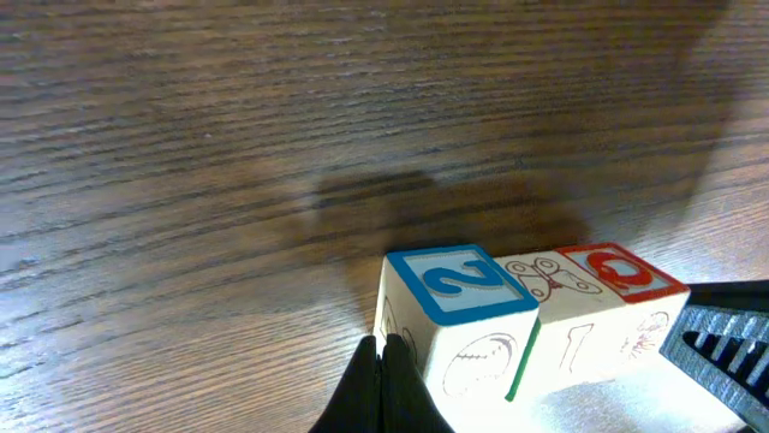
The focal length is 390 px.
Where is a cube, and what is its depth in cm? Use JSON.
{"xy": [458, 307], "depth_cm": 8.7}
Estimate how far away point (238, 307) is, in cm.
9.5
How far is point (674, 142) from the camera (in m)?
0.14
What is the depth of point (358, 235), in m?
0.10
